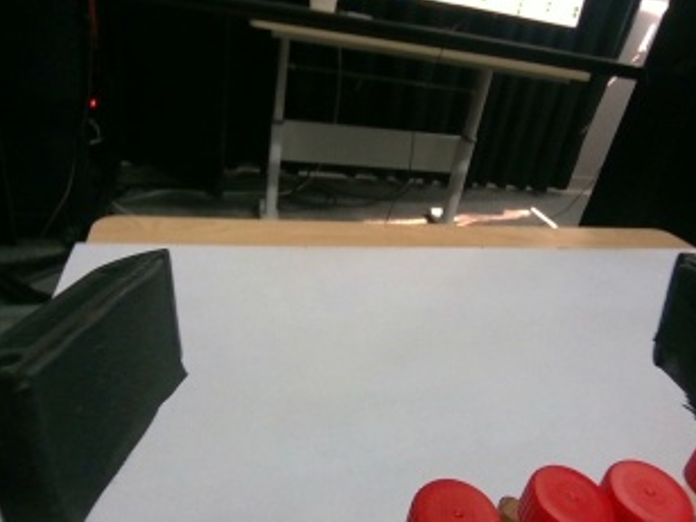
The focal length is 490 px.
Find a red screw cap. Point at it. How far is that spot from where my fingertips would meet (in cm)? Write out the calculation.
Where the fingertips would meet: pixel (412, 284), depth ≈ 11.4 cm
Red screw cap: pixel (561, 498), depth ≈ 11.5 cm
Ahead = object depth - fingertip depth = 11.5 - 11.4 = 0.1 cm
Right of the fingertips ≈ 3.5 cm
Down from the fingertips ≈ 5.1 cm
Distance = sqrt(ahead^2 + right^2 + down^2) = sqrt(0.1^2 + 3.5^2 + 5.1^2) = 6.2 cm
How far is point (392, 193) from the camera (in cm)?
237.2
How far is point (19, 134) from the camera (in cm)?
119.2
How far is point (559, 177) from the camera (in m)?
2.722
